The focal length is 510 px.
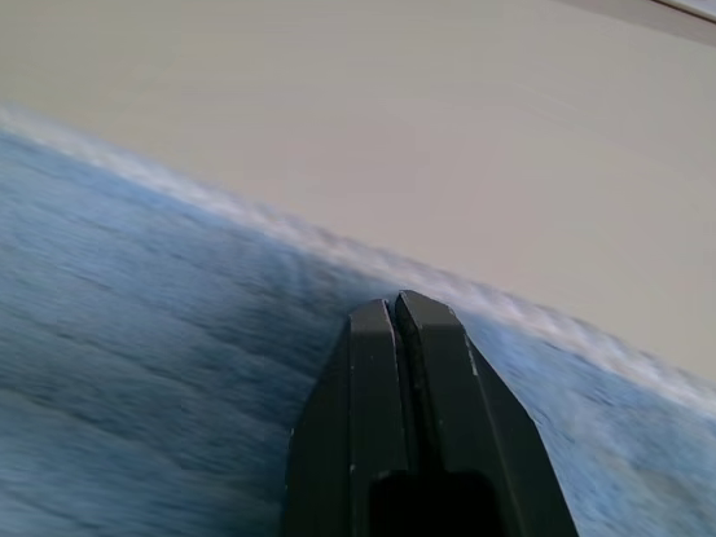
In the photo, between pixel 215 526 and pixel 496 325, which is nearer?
pixel 215 526

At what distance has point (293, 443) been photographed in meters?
0.061

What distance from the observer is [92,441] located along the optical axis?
0.253 ft

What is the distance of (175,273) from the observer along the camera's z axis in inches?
3.89

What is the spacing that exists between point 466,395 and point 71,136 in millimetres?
103

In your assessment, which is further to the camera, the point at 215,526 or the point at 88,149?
the point at 88,149

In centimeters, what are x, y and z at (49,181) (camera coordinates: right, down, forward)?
(-6.4, -1.8, 10.4)

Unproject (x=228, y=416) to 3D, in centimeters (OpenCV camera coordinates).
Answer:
(-2.2, 2.5, 8.5)

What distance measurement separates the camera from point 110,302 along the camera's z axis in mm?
94

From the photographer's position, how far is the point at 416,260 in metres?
0.109

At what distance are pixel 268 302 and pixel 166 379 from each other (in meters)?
0.024

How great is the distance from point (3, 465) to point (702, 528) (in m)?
0.114

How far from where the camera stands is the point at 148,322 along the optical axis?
0.093 m

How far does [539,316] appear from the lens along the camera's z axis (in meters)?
0.106

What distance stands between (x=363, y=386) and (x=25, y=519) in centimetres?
5.5

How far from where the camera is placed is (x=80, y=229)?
0.099m

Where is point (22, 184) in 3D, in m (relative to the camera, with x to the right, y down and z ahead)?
(-0.069, -0.017, 0.103)

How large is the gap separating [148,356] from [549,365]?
0.243 ft

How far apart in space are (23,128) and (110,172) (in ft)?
0.081

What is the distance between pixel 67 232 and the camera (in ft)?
0.323
